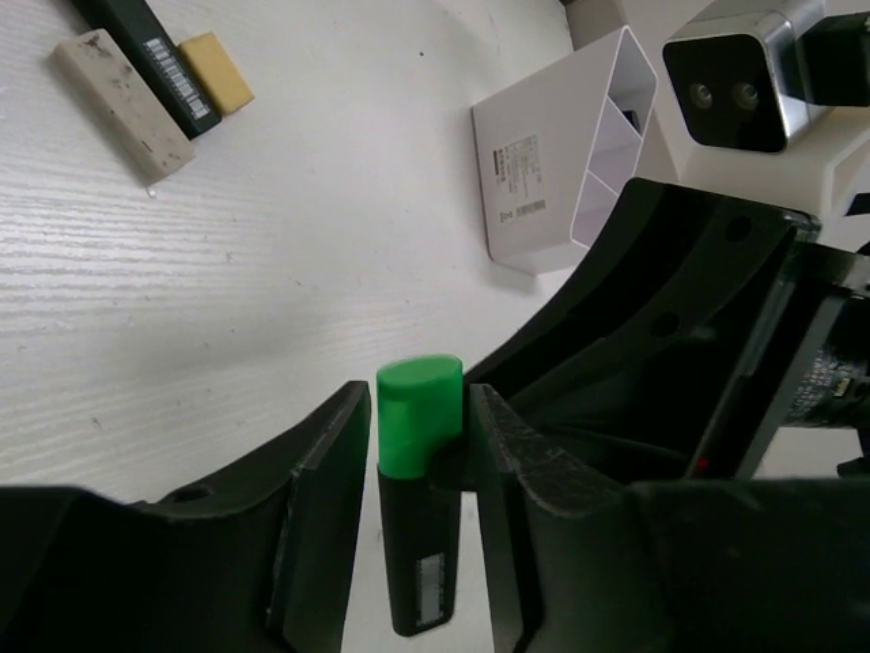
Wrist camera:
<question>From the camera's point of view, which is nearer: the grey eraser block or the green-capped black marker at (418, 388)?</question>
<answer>The green-capped black marker.</answer>
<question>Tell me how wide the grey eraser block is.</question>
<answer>0.8 inches.</answer>
